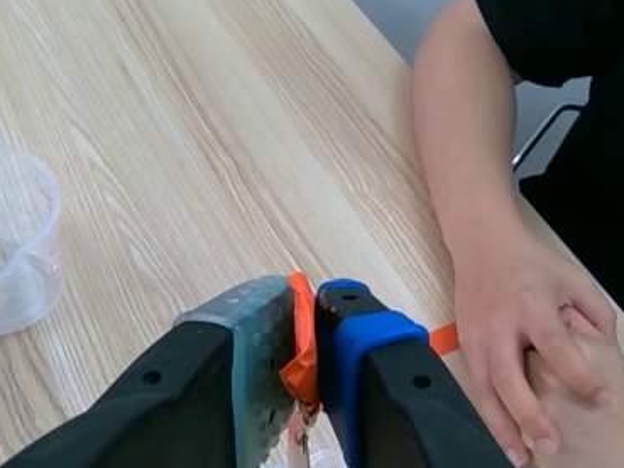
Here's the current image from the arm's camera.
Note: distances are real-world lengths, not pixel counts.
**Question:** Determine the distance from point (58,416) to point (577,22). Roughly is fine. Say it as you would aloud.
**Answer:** Forty-eight centimetres

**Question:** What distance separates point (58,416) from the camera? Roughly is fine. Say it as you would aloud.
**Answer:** Forty centimetres

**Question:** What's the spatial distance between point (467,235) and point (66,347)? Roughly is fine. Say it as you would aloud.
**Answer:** Twenty-eight centimetres

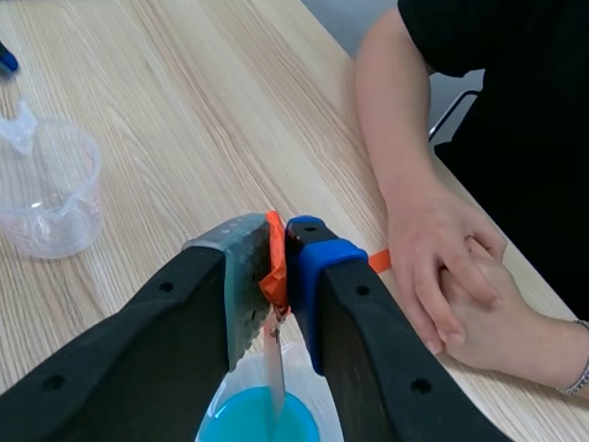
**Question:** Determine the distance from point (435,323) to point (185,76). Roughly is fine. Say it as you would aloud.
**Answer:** Forty centimetres

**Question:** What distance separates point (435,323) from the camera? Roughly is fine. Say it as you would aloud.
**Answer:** Forty centimetres

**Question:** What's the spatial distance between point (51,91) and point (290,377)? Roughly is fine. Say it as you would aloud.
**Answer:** Forty centimetres

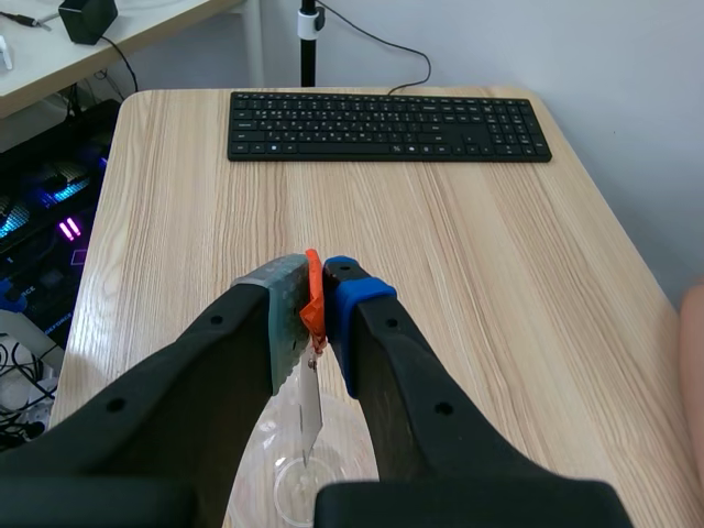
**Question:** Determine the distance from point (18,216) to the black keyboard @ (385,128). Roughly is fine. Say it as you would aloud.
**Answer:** Sixty-four centimetres

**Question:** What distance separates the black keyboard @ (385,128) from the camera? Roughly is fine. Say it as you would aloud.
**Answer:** Fifty-five centimetres

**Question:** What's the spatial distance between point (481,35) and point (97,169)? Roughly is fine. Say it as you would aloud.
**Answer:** Seventy-two centimetres

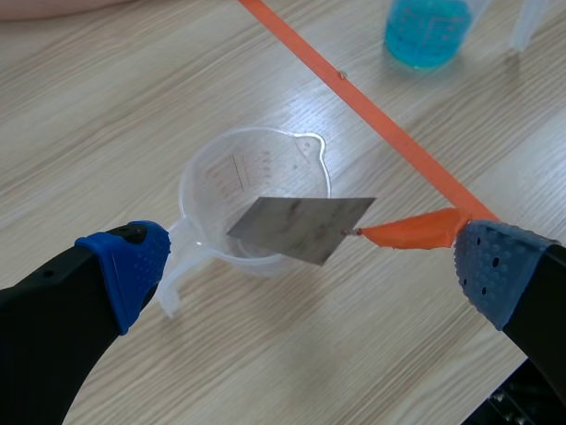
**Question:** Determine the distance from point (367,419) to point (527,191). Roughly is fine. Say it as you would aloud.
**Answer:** Twenty-three centimetres

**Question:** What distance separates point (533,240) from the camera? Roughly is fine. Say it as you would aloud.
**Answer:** Eight centimetres

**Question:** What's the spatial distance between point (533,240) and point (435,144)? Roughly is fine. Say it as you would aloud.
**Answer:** Twenty-seven centimetres

